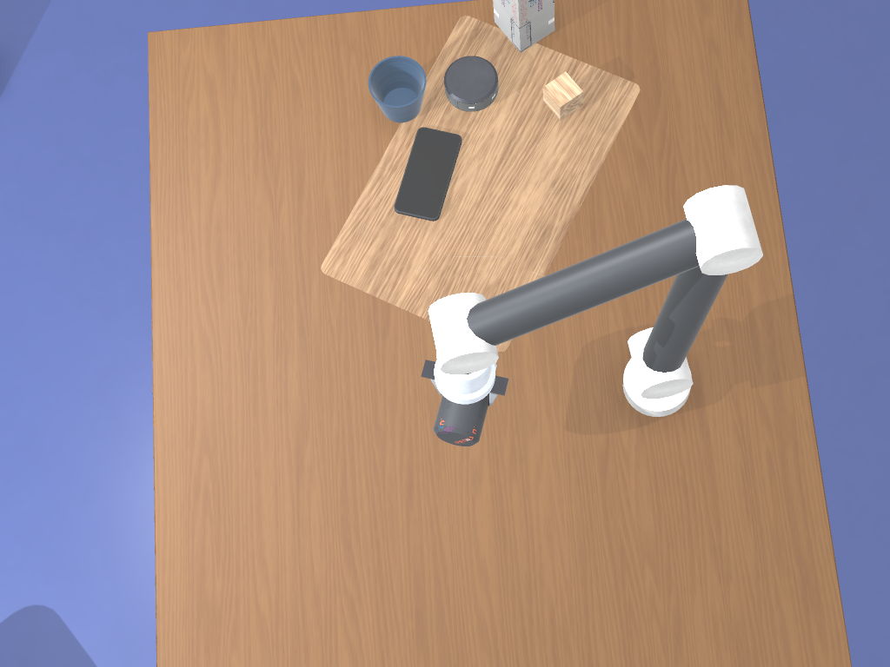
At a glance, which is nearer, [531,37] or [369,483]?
[369,483]

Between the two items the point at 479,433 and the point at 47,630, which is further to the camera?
the point at 47,630

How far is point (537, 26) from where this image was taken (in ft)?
8.846

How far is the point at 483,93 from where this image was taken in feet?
8.779

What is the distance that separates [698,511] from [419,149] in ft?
2.334

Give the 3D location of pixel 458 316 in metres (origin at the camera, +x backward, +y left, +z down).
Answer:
(-2.159, -0.017, -0.021)

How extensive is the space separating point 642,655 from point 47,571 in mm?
1323

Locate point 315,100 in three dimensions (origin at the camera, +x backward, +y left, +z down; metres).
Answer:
(-2.731, 0.207, -0.372)

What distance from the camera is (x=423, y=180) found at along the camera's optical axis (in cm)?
266.0

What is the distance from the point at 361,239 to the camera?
2642 mm

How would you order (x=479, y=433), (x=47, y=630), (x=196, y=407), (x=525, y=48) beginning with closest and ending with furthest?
(x=479, y=433) → (x=196, y=407) → (x=525, y=48) → (x=47, y=630)

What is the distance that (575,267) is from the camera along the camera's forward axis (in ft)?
6.867

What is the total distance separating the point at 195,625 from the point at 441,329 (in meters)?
0.618

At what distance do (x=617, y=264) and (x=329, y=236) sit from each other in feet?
2.322

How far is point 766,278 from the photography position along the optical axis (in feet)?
8.453

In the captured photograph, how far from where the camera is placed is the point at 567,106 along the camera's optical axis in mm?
2662

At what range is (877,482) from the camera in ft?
10.451
